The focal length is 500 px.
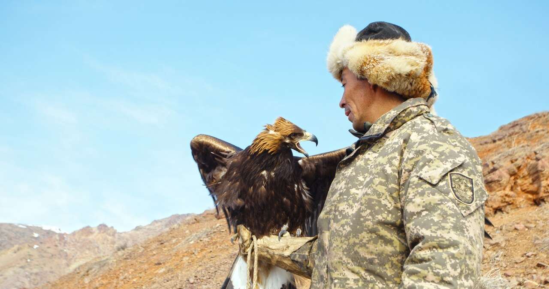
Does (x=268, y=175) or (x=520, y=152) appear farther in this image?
(x=520, y=152)

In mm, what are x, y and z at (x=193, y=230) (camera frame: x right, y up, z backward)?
(-2391, -2543, -14695)

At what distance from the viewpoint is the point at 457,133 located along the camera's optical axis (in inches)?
92.5

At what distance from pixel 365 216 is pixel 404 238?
0.65ft

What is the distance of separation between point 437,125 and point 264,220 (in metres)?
3.06

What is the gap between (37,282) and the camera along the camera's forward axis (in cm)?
2134

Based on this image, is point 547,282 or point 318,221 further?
point 547,282

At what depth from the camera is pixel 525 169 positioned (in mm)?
10141

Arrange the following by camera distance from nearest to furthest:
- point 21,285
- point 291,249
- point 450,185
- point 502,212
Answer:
1. point 450,185
2. point 291,249
3. point 502,212
4. point 21,285

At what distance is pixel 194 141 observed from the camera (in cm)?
589

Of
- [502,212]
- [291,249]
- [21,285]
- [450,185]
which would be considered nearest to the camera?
[450,185]

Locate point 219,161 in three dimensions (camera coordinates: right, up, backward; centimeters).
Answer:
(-63, -20, -580)

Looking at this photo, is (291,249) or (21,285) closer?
(291,249)

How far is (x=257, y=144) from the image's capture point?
527 cm

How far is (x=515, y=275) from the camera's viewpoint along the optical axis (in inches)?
249

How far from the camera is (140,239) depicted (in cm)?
2420

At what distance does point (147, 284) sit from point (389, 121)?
9980 millimetres

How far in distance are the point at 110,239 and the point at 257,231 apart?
870 inches

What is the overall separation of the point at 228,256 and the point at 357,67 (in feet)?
27.4

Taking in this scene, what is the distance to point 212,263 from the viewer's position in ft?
34.4

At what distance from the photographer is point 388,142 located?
8.03 feet

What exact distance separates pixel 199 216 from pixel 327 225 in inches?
547

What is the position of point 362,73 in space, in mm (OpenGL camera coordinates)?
(480, 391, -2732)
